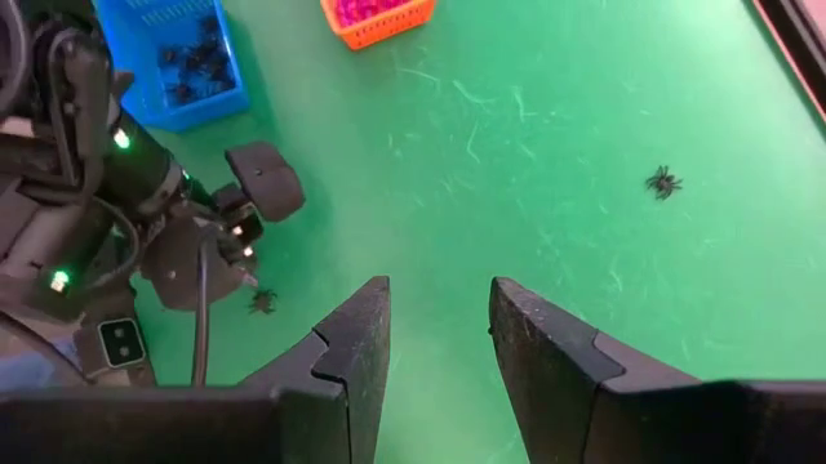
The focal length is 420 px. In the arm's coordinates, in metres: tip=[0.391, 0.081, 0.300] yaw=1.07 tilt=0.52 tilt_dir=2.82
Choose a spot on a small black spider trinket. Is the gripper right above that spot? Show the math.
Small black spider trinket: pixel (265, 295)
Where the gripper would land: (456, 299)
Error right in the image: about -0.188 m
Error up in the image: about 0.002 m
Image right, in the arm's axes = (cos(yaw), sin(yaw)) = (cos(1.07), sin(1.07)) = (0.480, 0.877)
Image up, in the arm's axes = (-sin(yaw), cos(yaw)) = (-0.877, 0.480)
Move = error right * image right + error up * image up = -0.188 * (0.480, 0.877) + 0.002 * (-0.877, 0.480) = (-0.092, -0.164) m
New position = tip + move = (0.391, 0.081) + (-0.092, -0.164) = (0.299, -0.083) m
Distance to move = sqrt((-0.092)^2 + (-0.164)^2) = 0.188 m
Lined up (within 0.02 m)? 0.188 >= 0.02, so no
